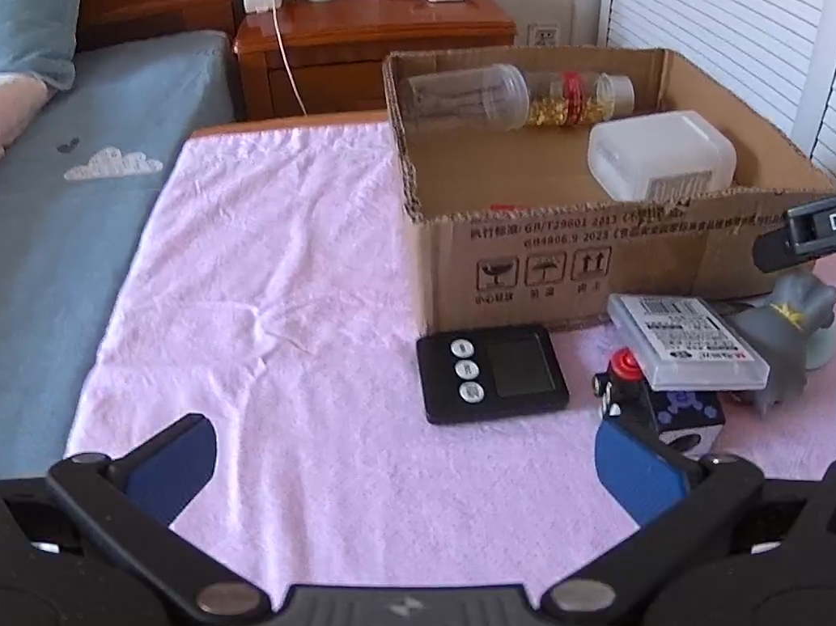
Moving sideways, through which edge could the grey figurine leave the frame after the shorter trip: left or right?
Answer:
Right
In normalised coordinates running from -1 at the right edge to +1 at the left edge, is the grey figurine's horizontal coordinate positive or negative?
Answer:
Negative
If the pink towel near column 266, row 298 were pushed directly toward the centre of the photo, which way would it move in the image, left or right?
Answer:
Right
